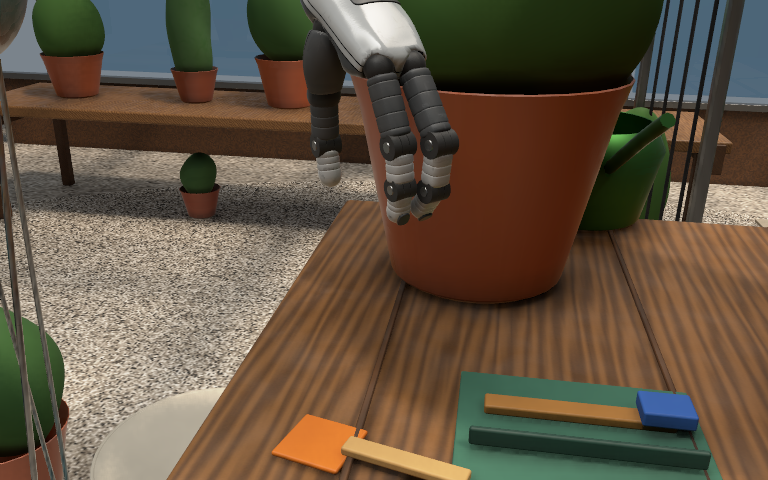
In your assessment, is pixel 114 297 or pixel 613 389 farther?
pixel 114 297

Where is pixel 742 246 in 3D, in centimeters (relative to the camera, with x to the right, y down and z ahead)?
(44.2, 0.8, 87.4)

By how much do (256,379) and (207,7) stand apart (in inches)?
113.54

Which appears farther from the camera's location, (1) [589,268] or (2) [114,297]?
(2) [114,297]

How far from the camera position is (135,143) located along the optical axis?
15.023ft

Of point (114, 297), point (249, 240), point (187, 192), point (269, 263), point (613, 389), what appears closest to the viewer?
point (613, 389)

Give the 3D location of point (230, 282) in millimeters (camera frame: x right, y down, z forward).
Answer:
(-601, 166, 2775)

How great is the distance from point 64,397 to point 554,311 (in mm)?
1768

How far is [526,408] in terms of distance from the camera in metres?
0.530

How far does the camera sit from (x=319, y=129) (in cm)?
47.3

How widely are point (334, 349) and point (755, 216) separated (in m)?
3.546

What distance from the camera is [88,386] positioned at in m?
2.096

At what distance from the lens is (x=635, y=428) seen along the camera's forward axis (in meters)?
0.520

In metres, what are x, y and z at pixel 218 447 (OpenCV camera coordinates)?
(-0.117, 0.147, 0.502)

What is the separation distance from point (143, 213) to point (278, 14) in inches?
48.20

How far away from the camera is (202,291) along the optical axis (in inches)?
106.18

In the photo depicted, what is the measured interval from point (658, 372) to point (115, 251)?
110.51 inches

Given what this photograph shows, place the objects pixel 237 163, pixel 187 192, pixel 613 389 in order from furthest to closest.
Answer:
pixel 237 163, pixel 187 192, pixel 613 389

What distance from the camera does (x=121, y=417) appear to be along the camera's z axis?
6.428 ft

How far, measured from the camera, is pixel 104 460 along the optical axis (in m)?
1.270

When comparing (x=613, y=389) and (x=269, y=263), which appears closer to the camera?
(x=613, y=389)

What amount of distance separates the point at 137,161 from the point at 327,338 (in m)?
4.028

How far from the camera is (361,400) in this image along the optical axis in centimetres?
55.8
